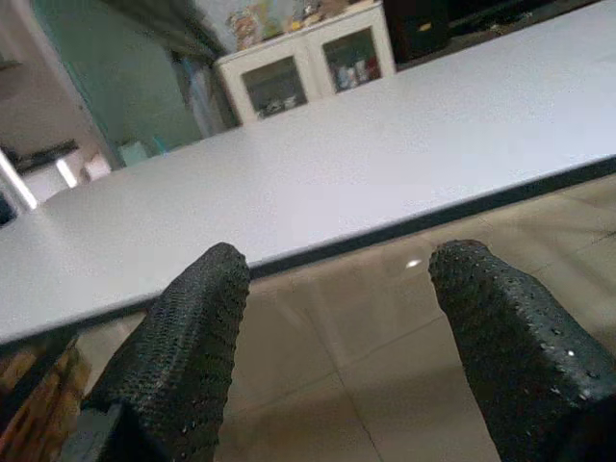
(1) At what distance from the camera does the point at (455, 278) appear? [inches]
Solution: About 3.7in
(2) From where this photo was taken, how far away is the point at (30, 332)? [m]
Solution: About 0.350m
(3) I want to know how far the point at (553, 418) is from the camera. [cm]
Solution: About 5.9cm
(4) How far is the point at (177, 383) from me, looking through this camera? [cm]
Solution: About 6.0cm
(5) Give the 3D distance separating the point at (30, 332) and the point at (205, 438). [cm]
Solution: About 36.9cm
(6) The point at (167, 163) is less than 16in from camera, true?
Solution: No
